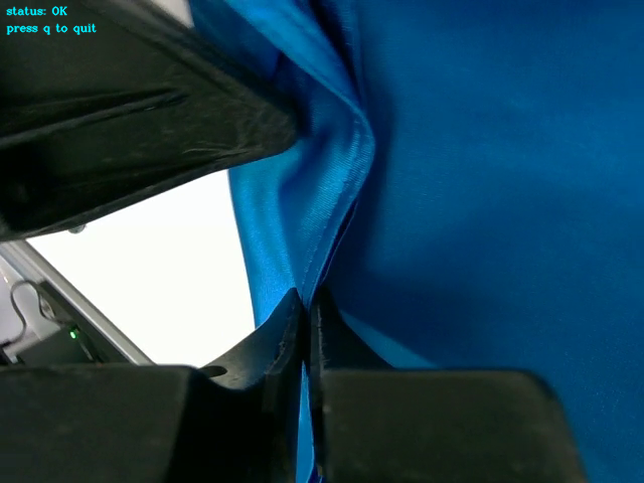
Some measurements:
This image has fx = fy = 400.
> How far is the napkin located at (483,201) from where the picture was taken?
The picture puts the napkin located at (483,201) at a depth of 9.6 centimetres.
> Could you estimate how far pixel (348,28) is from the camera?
Pixel (348,28) sits 9.6 centimetres from the camera.
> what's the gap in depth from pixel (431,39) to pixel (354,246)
The offset in depth of pixel (354,246) relative to pixel (431,39) is 3.9 centimetres.
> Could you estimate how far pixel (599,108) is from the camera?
The depth of pixel (599,108) is 7.4 centimetres.
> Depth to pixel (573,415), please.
Pixel (573,415) has a depth from the camera of 11.4 centimetres.
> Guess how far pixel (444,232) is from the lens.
The estimated depth of pixel (444,232) from the camera is 10.6 centimetres.
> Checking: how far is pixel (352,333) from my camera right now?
From the viewpoint of this photo, pixel (352,333) is 9.7 centimetres away.
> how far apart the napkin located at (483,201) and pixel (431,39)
A string stretched from the napkin located at (483,201) to pixel (431,39) would measure 3.9 centimetres.
